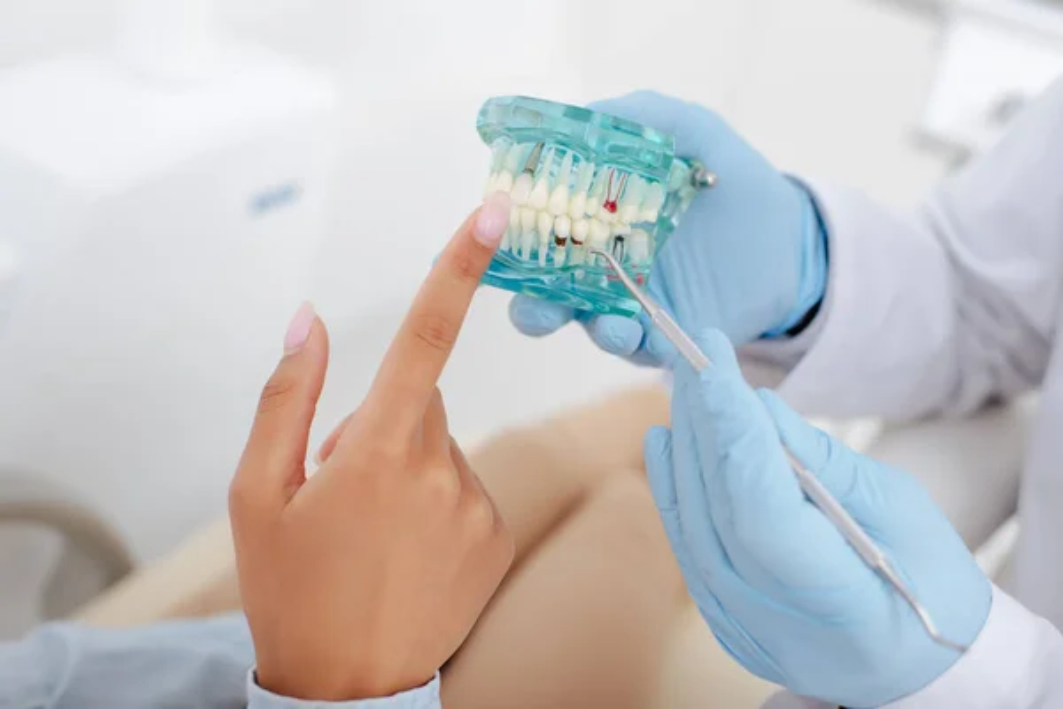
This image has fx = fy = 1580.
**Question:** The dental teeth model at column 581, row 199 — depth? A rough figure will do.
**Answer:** 480 mm

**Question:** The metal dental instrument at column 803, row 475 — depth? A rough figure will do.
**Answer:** 441 mm

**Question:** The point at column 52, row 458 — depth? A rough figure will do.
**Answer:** 625 mm

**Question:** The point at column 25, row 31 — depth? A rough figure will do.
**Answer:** 628 mm

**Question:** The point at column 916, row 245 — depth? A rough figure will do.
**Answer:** 615 mm

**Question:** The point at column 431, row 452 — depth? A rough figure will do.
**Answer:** 443 mm

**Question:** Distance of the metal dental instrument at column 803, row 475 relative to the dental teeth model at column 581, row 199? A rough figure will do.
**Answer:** 108 mm

